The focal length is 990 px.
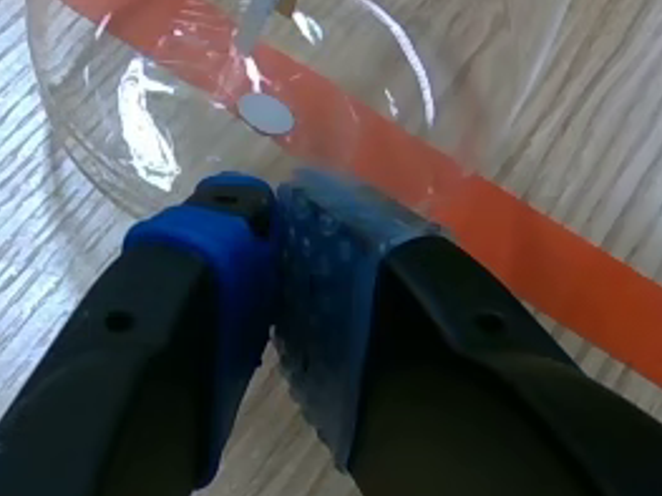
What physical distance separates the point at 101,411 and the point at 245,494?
0.315 ft

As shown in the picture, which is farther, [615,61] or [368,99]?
[615,61]

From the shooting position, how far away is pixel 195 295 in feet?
0.322

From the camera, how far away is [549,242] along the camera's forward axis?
0.205 metres

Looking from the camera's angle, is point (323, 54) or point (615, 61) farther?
point (615, 61)

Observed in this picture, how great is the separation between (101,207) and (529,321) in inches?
4.47

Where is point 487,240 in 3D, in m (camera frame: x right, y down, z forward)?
(0.030, -0.002, 0.202)

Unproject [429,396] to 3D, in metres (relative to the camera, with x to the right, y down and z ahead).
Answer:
(0.009, 0.014, 0.097)

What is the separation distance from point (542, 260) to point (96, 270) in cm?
8.7

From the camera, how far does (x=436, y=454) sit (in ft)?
0.318

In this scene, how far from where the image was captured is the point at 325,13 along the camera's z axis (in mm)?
213

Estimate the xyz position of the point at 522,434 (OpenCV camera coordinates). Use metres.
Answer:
(0.015, 0.015, 0.083)

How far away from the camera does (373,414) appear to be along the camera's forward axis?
0.362ft

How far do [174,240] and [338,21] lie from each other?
11.7cm

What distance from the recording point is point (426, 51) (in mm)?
215

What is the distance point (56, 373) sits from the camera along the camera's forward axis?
0.268 feet

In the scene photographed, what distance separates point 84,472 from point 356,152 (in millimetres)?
136

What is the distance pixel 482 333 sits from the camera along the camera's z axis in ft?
0.307

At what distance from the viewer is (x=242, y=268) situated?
11.3 cm

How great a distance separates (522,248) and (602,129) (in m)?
0.038
